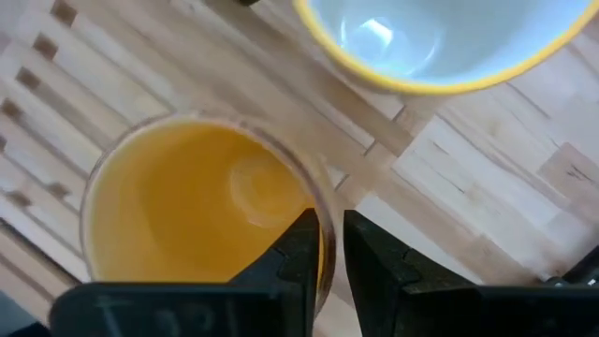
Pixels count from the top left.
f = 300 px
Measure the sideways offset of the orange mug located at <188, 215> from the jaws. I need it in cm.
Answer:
6.5 to the left
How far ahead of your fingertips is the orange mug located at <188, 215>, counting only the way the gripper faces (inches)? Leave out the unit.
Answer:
1.4
